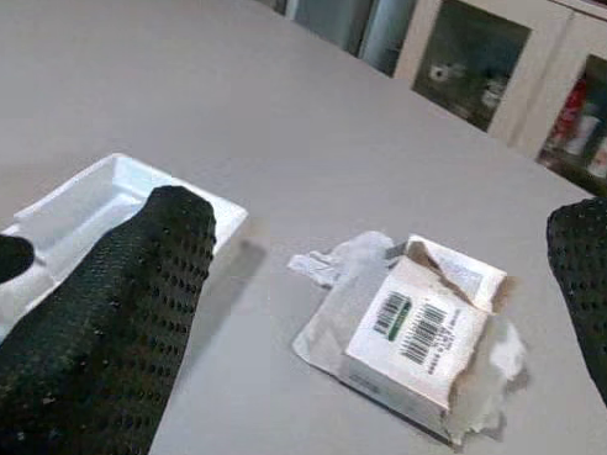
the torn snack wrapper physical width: 0.119 metres
